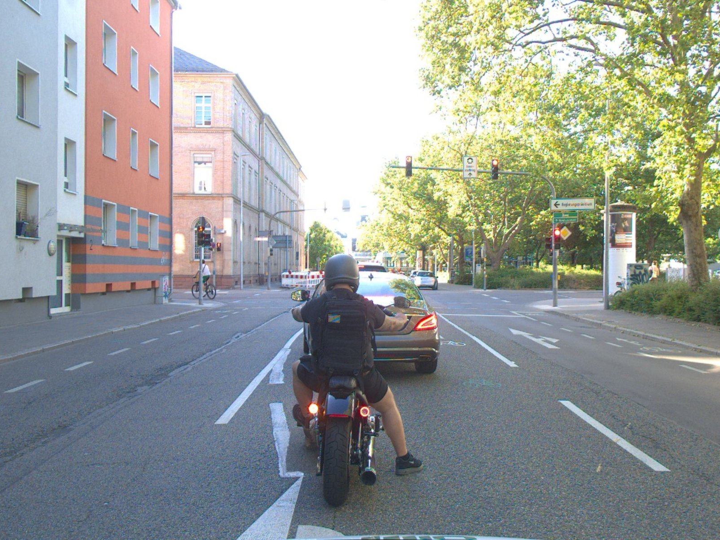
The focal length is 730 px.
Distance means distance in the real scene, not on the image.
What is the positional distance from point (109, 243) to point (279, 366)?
15313mm

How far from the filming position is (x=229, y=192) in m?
48.3

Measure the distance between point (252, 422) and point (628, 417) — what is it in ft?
12.9

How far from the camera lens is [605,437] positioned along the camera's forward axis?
21.9ft

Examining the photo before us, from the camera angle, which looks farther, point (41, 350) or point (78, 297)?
point (78, 297)

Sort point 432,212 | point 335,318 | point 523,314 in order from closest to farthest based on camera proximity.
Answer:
point 335,318
point 523,314
point 432,212

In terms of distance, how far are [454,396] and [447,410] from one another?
1.03m

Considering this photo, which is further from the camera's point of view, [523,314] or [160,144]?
[160,144]

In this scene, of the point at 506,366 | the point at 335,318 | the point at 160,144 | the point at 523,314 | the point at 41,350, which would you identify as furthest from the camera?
the point at 160,144

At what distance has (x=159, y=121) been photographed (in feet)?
97.7

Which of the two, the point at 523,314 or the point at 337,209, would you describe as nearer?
the point at 523,314

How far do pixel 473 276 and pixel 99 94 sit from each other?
1661 inches

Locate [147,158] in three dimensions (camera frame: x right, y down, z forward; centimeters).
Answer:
(-813, -408, 2801)

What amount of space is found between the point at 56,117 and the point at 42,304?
4.82 metres

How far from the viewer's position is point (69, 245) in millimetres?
22015

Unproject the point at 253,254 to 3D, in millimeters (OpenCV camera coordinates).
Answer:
(-8397, -1184, 57683)

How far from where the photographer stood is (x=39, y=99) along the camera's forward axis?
62.2 ft

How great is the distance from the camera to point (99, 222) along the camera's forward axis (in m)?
23.1

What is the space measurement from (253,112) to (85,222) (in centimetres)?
3650

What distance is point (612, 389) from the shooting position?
9.43 metres

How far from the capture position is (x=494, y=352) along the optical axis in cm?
1332

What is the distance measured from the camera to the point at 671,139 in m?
19.0

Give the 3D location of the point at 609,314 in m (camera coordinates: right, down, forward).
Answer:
(8.29, 1.40, 23.96)
